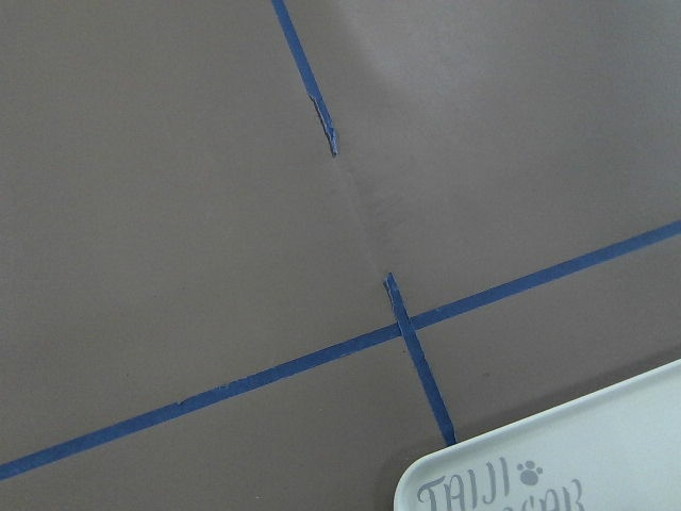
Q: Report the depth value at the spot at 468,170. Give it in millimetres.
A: 390
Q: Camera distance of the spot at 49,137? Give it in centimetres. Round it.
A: 39
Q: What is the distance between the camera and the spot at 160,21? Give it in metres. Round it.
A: 0.42
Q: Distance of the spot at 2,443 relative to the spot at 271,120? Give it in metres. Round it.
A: 0.30
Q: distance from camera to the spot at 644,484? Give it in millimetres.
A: 328
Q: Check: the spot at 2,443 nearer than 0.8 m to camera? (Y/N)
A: Y
